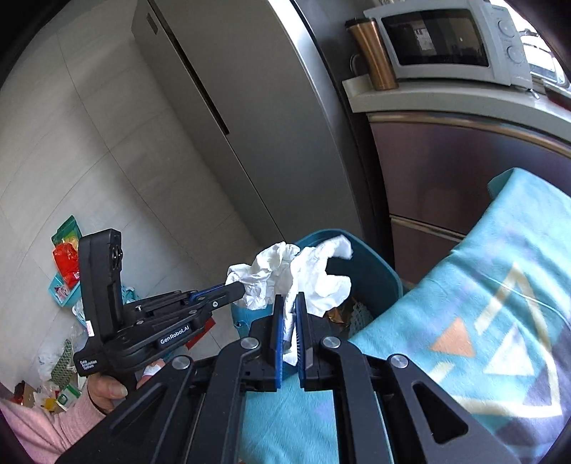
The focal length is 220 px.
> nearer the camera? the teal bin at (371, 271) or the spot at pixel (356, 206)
the teal bin at (371, 271)
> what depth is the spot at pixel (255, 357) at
7.6 centimeters
